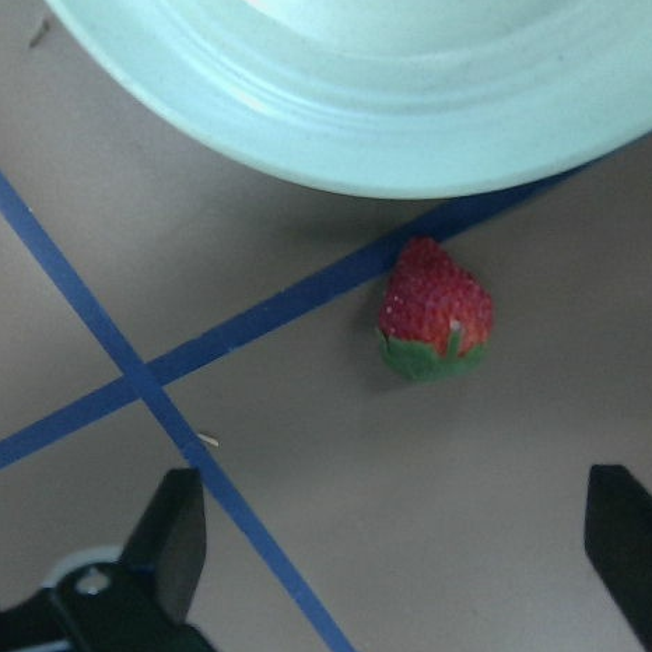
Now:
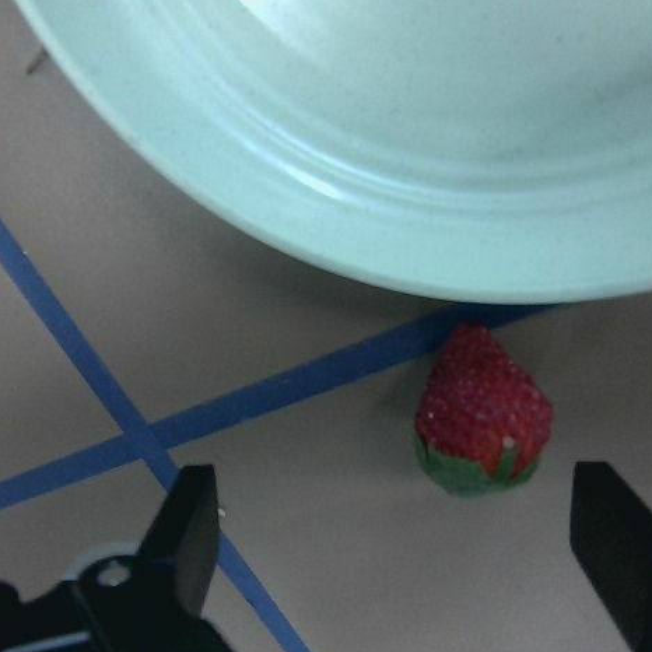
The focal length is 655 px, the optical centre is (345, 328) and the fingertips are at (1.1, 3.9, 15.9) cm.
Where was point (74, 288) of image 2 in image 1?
[75, 239]
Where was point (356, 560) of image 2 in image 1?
[337, 473]
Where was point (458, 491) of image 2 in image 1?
[416, 374]
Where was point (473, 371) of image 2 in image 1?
[423, 271]
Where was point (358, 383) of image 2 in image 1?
[330, 304]
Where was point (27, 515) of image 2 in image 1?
[34, 467]
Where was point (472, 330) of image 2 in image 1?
[421, 241]
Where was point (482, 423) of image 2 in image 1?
[431, 309]
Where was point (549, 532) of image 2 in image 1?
[501, 411]
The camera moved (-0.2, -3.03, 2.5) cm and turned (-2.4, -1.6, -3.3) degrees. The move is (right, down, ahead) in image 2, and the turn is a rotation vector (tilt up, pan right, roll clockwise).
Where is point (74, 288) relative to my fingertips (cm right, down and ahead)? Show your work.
In image 1: (75, 239)
Lens distortion: small
Without the rotation = (75, 239) rotated by (2.4, 1.6, 3.3) degrees = (101, 197)
Parallax in y = 197 − 288 = -91 px
Pixels from centre = 197 − 328 = -131 px
Depth = (focal length × move down − pixels from centre × move ahead) ÷ parallax = (655 × (-3.03) − (-131) × 2.5) ÷ (-91) = (-1984.65 − (-327.5)) ÷ (-91) = -1657.15 ÷ (-91) = 18.2 cm
Right of the camera = (x − centre x) × depth ÷ focal length = (74 − 345) × 18.2 ÷ 655 = -7.5 cm
Down from the camera = (y − centre y) × depth ÷ focal length = (288 − 328) × 18.2 ÷ 655 = -1.1 cm
From the fingertips = (right, down, depth) − fingertips = (-7.5, -1.1, 18.2) − (1.1, 3.9, 15.9) = (-8.6, -5.0, 2.3) cm
Between the fingers? no
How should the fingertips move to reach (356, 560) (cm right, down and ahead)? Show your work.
In image 1: (337, 473)
Lens distortion: small
Without the rotation = (337, 473) rotated by (2.4, 1.6, 3.3) degrees = (348, 444)
Parallax in y = 444 − 560 = -116 px
Pixels from centre = 444 − 328 = 116 px
Depth = (focal length × move down − pixels from centre × move ahead) ÷ parallax = (655 × (-3.03) − 116 × 2.5) ÷ (-116) = (-1984.65 − 290) ÷ (-116) = -2274.65 ÷ (-116) = 19.6 cm
Right of the camera = (x − centre x) × depth ÷ focal length = (356 − 345) × 19.6 ÷ 655 = 0.3 cm
Down from the camera = (y − centre y) × depth ÷ focal length = (560 − 328) × 19.6 ÷ 655 = 6.9 cm
From the fingertips = (right, down, depth) − fingertips = (0.3, 6.9, 19.6) − (1.1, 3.9, 15.9) = (-0.8, 3.0, 3.7) cm
Between the fingers? no
